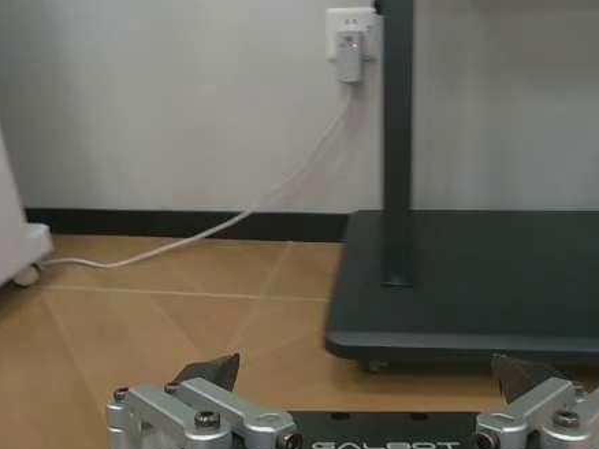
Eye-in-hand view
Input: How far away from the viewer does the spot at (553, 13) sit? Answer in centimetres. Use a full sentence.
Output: Seen from the camera, the spot at (553, 13) lies at a depth of 85.4 cm.
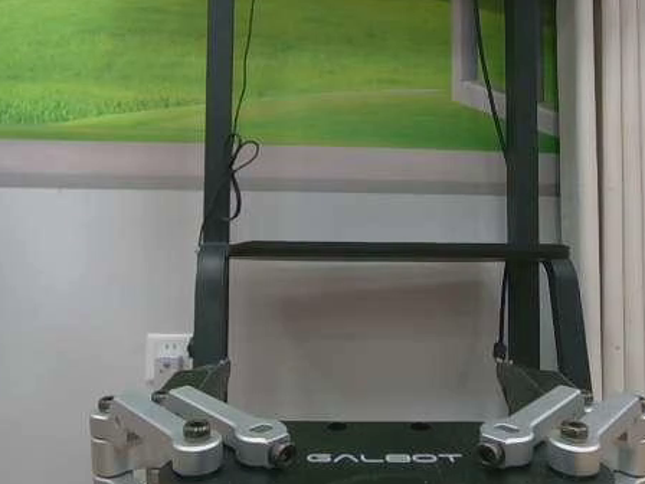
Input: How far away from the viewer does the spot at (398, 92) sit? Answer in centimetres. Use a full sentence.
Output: Seen from the camera, the spot at (398, 92) lies at a depth of 106.4 cm.
